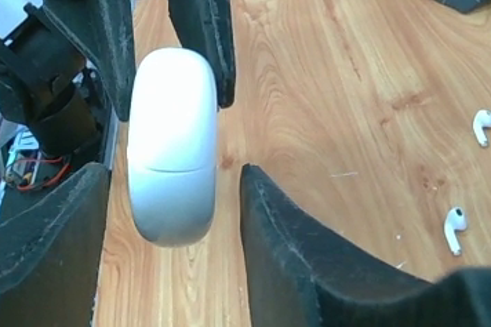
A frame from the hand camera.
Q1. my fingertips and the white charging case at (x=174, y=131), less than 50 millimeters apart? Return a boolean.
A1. True

